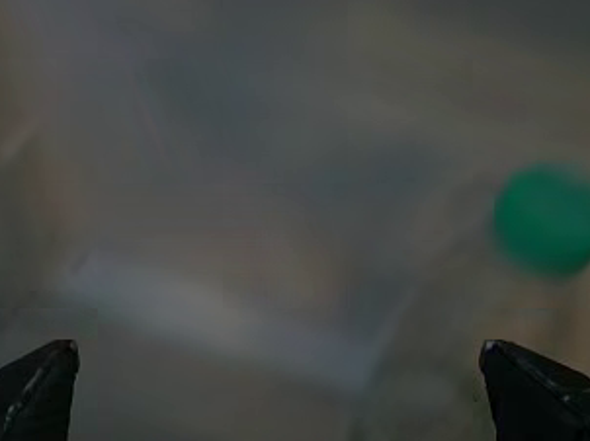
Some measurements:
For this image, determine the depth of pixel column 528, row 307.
The z-distance from the camera to pixel column 528, row 307 is 231 millimetres.
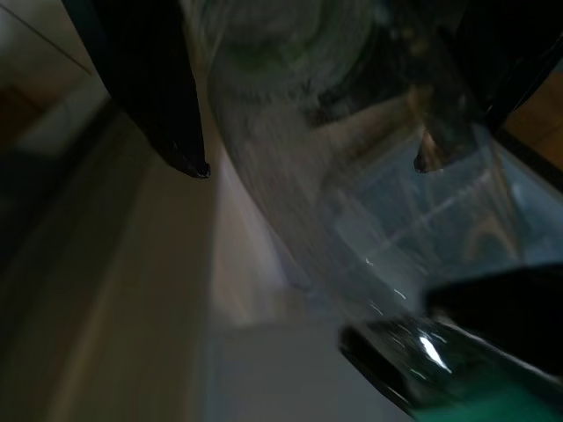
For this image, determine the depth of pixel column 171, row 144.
The z-distance from the camera to pixel column 171, row 144 is 93 millimetres.
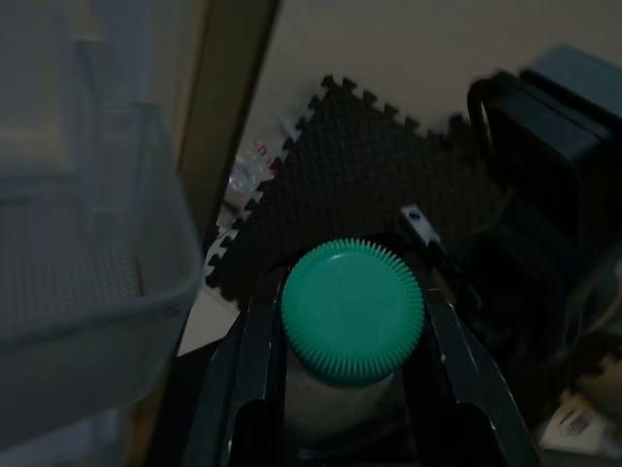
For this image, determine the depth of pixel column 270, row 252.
The z-distance from the camera to pixel column 270, row 252 is 860 millimetres.
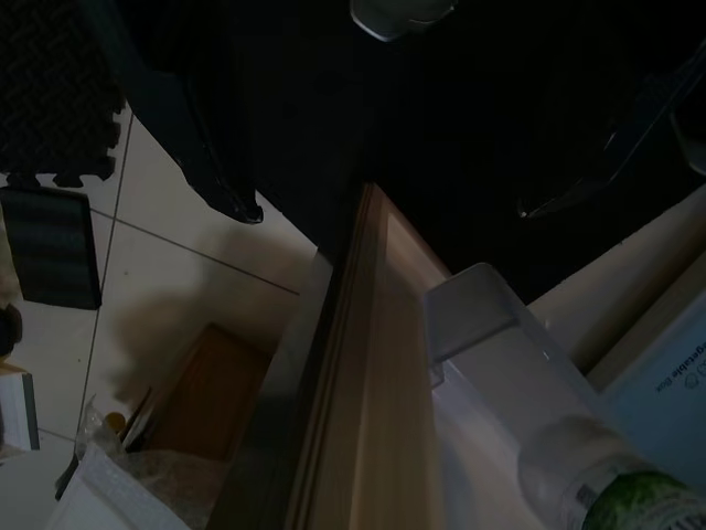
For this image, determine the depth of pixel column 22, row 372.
The z-distance from the camera to pixel column 22, row 372 is 861 millimetres.
